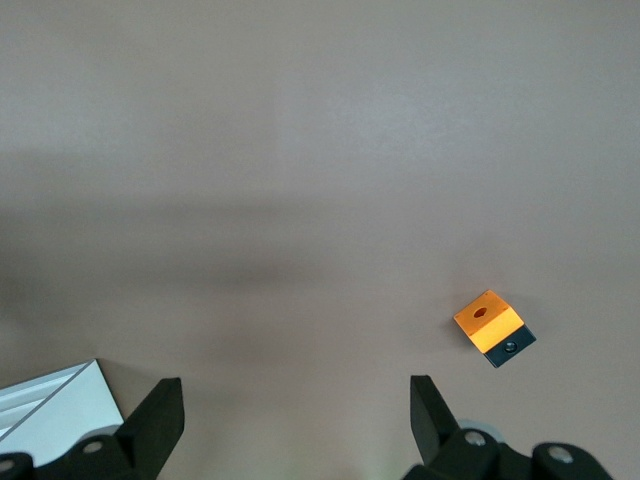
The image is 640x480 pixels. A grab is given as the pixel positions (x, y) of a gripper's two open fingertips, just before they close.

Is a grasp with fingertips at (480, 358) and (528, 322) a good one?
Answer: Yes

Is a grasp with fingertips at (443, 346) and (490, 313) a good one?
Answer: No

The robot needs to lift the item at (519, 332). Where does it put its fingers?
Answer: [[469, 348], [520, 311]]

